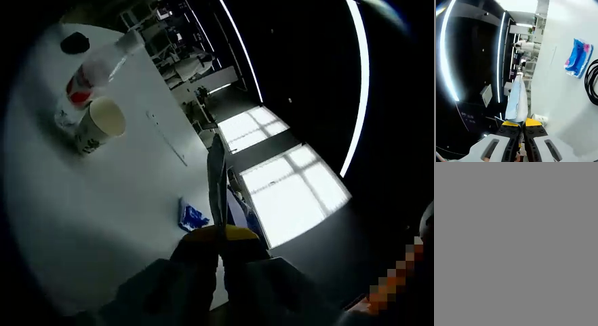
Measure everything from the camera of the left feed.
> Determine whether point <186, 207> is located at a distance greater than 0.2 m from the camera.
yes
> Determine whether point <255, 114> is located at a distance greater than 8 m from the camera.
no
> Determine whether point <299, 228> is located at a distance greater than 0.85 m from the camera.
yes
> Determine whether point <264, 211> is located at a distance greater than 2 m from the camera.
yes
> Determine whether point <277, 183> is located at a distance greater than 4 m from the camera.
no
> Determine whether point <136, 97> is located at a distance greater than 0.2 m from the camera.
yes
